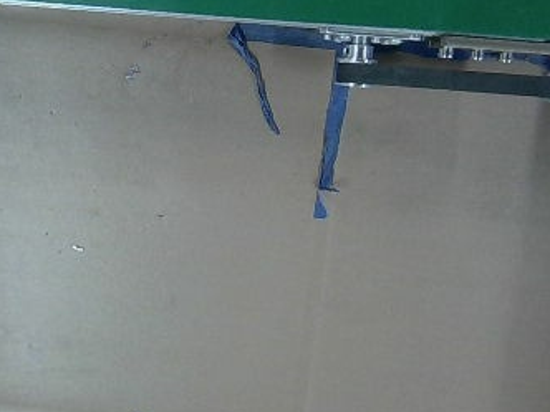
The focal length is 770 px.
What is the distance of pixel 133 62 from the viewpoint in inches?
16.95

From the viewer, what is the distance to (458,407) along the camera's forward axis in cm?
47.5

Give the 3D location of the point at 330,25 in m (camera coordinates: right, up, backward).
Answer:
(0.026, 0.085, -0.363)

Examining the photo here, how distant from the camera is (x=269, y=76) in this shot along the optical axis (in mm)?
436

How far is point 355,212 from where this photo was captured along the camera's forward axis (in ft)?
1.483

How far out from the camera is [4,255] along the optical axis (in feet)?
1.461

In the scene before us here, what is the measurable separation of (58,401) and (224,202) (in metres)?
0.158

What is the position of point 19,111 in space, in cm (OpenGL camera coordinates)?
(-14.7, 5.4, -43.2)

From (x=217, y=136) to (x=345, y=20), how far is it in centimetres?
11.2

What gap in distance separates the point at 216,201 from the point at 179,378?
4.34 inches

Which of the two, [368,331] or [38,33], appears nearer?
[38,33]

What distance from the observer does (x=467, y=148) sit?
17.68 inches

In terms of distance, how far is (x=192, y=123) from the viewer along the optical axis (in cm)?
43.8

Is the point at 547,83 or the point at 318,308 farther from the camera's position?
the point at 318,308

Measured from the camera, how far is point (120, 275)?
45.1 cm

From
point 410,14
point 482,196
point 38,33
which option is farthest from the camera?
point 482,196

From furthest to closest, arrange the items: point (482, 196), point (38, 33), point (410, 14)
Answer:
point (482, 196) > point (38, 33) > point (410, 14)

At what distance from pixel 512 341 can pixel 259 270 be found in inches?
6.11

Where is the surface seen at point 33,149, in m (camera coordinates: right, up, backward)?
(-0.139, 0.033, -0.436)

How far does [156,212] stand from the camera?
0.446 metres

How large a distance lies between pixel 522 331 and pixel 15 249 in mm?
303

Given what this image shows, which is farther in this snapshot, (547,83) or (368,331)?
(368,331)

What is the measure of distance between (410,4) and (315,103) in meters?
0.094
